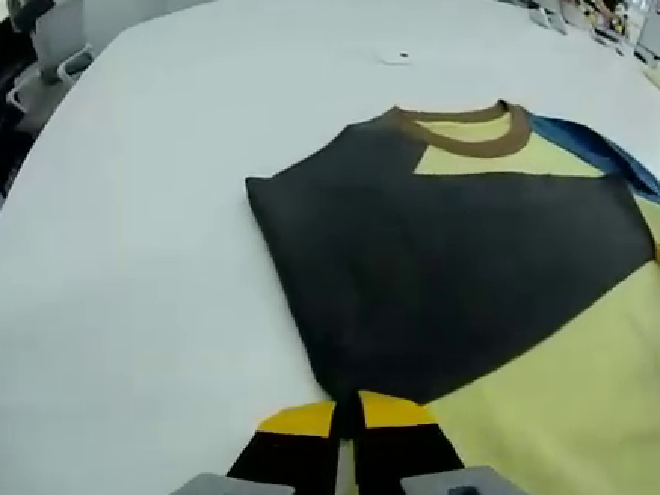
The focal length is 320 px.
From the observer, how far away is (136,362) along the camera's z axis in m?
0.132

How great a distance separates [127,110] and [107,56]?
35.3 cm

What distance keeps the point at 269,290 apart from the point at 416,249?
0.247ft

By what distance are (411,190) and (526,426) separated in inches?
5.52

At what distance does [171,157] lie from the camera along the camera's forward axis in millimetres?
219

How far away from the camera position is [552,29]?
2.000 feet

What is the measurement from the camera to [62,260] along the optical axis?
16.7cm

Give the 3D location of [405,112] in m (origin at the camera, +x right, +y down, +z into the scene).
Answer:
(0.061, -0.110, 0.241)

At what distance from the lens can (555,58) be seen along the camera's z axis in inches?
16.12

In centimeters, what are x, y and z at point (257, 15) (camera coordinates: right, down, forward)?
(-12.8, -41.4, 45.2)

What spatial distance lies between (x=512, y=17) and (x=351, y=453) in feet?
3.243

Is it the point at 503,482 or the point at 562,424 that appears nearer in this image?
the point at 503,482

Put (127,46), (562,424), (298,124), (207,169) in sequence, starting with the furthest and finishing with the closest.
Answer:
1. (127,46)
2. (298,124)
3. (207,169)
4. (562,424)

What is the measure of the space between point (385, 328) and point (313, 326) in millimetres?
31

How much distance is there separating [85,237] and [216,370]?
0.470 feet

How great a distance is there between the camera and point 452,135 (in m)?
0.222

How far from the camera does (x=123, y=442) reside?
0.109m

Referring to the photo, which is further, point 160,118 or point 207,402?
point 160,118

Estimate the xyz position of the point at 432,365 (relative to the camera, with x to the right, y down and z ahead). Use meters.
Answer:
(0.043, 0.050, 0.124)

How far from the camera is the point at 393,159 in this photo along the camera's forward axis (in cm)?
19.6

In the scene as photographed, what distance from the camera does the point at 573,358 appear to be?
125mm

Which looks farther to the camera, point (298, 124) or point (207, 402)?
point (298, 124)

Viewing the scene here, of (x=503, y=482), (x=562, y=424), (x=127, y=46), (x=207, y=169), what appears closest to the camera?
(x=503, y=482)
